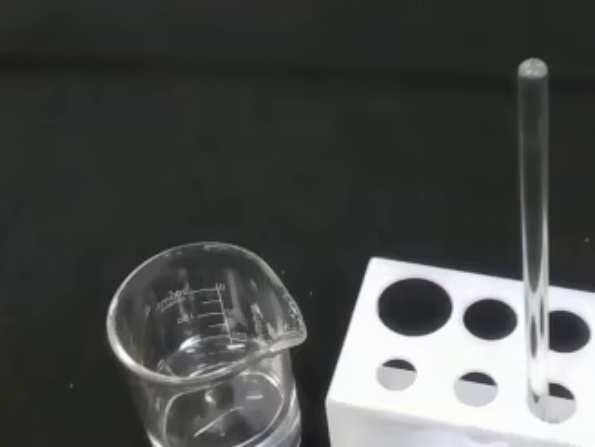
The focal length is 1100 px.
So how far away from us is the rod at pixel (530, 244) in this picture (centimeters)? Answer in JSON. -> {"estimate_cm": 33.1}
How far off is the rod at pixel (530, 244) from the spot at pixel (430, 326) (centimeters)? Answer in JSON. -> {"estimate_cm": 12.0}
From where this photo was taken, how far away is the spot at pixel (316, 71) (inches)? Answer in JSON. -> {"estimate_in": 26.2}
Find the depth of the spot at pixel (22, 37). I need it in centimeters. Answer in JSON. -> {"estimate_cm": 70.9}
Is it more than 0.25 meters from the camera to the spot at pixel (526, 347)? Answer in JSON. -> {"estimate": true}
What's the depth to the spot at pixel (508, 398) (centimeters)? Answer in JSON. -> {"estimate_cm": 40.5}
